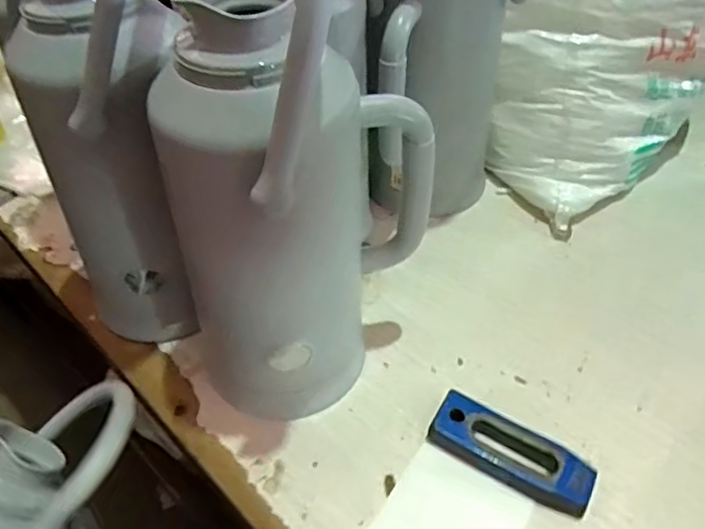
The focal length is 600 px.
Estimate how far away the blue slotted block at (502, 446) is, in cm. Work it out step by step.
Edges: (436, 412), (591, 497)
True span ≈ 15.9 cm
Apparent span = √((591 − 436)² + (497 − 412)²) = 177 px
Depth = focal length × true span / apparent span = 600 × 15.9 / 177 = 53.9 cm
